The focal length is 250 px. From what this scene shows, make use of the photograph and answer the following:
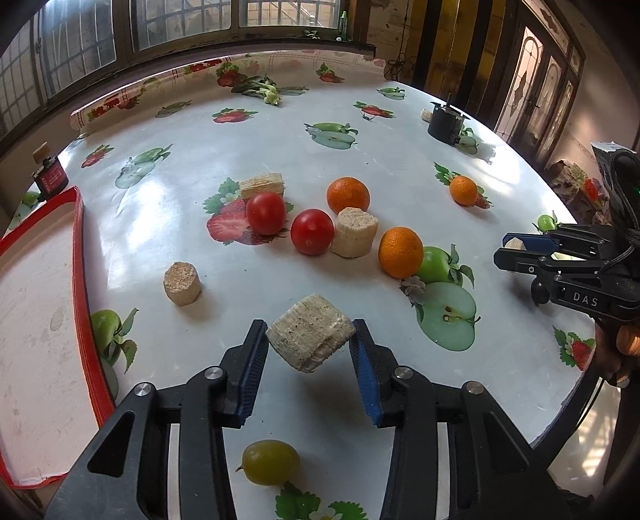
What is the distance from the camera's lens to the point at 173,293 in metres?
0.137

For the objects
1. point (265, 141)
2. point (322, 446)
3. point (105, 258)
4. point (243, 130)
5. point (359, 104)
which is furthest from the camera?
point (359, 104)

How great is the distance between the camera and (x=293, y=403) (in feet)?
0.394

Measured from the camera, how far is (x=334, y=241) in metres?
0.174

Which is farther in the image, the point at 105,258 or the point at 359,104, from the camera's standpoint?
the point at 359,104

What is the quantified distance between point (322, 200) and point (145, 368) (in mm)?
196

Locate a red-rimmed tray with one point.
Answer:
[78,256]

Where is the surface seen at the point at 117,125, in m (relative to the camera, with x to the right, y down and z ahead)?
(-0.447, -0.323, 0.379)

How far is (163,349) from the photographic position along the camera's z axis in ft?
0.427

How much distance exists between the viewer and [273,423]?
4.41 inches

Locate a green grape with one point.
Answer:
(271, 462)

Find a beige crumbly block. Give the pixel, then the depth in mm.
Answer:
(310, 340), 98 mm

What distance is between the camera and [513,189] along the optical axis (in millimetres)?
280

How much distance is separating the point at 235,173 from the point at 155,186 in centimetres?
9.4

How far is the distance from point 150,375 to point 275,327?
0.307 ft

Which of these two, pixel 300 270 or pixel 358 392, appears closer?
pixel 358 392

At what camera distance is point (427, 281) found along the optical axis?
0.567ft

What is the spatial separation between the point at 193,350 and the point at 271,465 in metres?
0.082

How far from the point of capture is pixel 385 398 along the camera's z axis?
0.070 m

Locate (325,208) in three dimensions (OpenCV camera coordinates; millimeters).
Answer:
(16, -48, 213)
